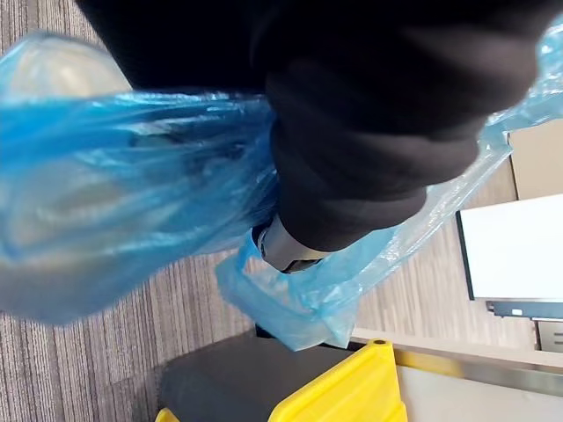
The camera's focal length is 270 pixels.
Report the depth value at the surface at (514, 408).
Options: 38.9 cm | 17.7 cm | 8.1 cm
Answer: 38.9 cm
Estimate, in the real 3D scene, the distance from the surface at (514, 408) to the surface at (154, 247).
Options: 55.2 cm | 26.4 cm
Answer: 55.2 cm
dist the surface at (164, 257) to the surface at (403, 358)?
Options: 54.7 cm | 115.9 cm
Answer: 54.7 cm
